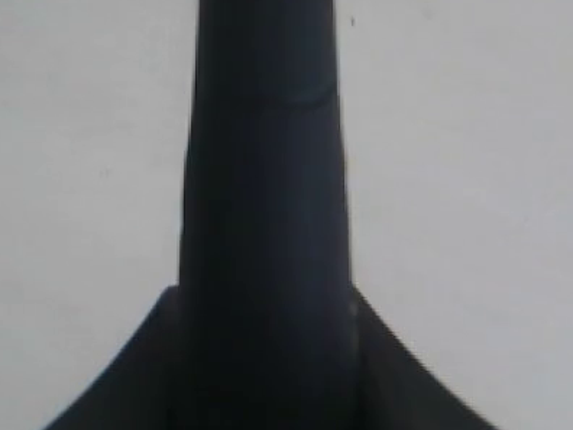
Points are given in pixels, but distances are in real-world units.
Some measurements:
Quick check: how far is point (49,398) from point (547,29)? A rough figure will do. It's about 24 cm.
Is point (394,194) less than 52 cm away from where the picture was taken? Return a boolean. True
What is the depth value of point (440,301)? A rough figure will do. Point (440,301) sits about 28 cm away.
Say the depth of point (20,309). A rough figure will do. About 28 cm.
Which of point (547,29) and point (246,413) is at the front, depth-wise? Point (246,413) sits closer.
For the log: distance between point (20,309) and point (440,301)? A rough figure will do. Around 16 cm.
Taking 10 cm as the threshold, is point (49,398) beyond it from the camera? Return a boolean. True
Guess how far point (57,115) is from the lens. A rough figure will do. The camera is 27 cm from point (57,115).
